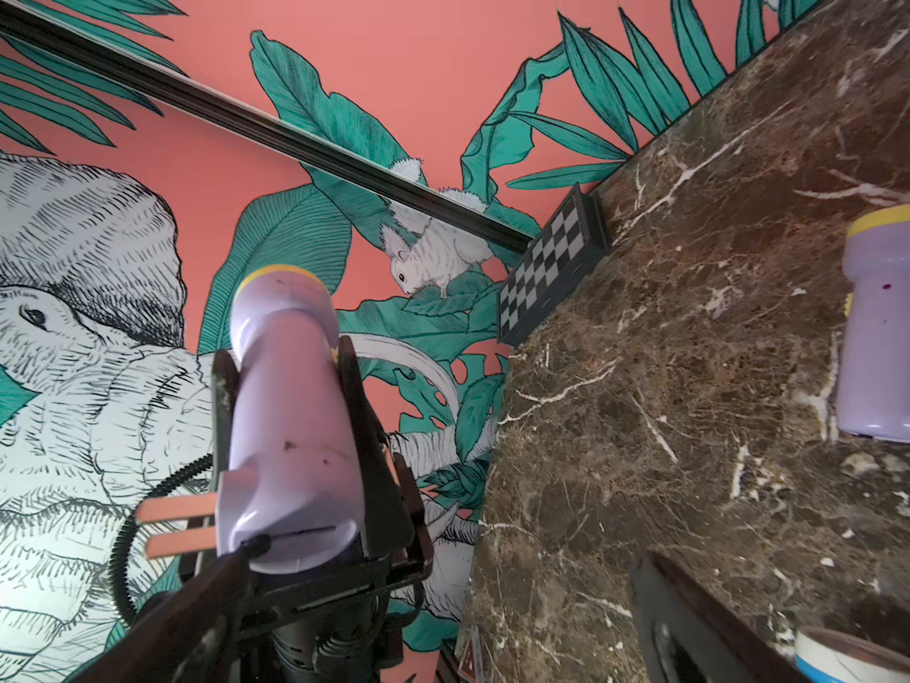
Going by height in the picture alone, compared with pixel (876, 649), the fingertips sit higher.
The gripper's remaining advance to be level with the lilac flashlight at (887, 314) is 0.138 metres.
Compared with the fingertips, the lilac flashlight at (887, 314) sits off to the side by 0.249 metres right.
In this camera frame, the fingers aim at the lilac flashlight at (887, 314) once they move up.
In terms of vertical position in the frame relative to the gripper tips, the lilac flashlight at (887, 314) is further up.
